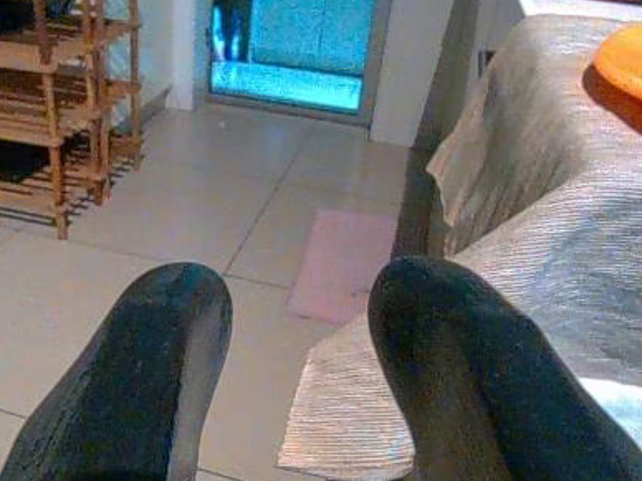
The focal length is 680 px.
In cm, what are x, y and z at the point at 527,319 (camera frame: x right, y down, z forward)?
(2.4, 0.9, 8.1)

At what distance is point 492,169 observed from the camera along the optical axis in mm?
438

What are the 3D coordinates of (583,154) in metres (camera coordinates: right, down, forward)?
(0.107, -0.035, 0.287)

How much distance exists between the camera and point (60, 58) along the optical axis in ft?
4.377

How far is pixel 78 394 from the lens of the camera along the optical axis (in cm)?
6.4

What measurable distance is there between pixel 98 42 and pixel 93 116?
16.5 centimetres

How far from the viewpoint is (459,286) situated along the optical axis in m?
0.088

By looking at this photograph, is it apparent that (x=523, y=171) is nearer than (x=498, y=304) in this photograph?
No

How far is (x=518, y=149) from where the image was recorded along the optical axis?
0.390 m

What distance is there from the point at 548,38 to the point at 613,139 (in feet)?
0.675

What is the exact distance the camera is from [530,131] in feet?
1.246

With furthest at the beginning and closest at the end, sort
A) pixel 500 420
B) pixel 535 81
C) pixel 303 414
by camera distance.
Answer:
1. pixel 535 81
2. pixel 303 414
3. pixel 500 420

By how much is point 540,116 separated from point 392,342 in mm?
308

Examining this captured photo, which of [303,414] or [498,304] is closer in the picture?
[498,304]

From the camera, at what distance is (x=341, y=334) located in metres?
0.310

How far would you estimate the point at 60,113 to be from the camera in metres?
1.454

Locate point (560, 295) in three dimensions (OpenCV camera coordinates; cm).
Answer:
(9.3, 2.1, 27.7)

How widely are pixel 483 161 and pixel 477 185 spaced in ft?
0.060

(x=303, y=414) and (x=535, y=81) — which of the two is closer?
(x=303, y=414)

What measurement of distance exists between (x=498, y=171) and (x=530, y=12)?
23.7cm

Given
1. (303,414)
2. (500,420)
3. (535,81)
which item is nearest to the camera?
(500,420)

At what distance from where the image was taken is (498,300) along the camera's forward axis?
85mm

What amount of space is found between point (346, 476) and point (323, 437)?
0.018 m
